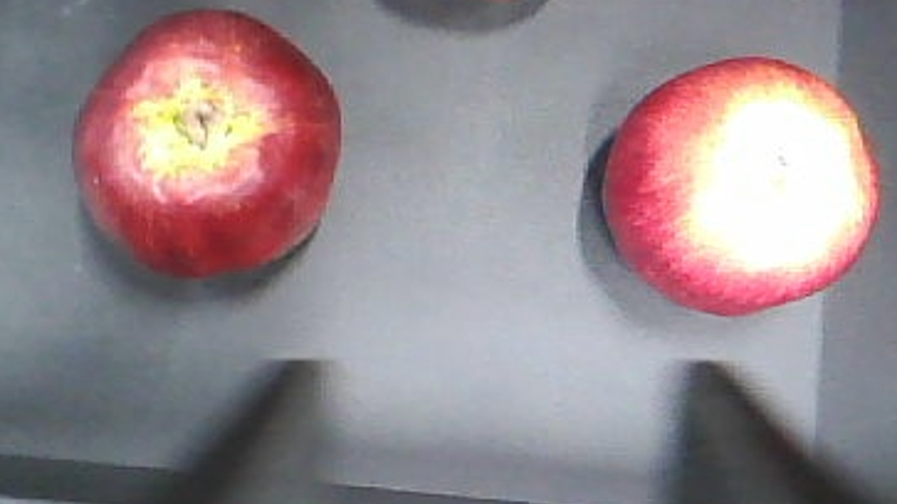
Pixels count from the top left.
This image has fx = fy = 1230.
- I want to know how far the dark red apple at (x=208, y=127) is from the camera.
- 32.2 centimetres
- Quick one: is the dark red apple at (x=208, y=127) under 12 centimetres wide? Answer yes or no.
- Yes
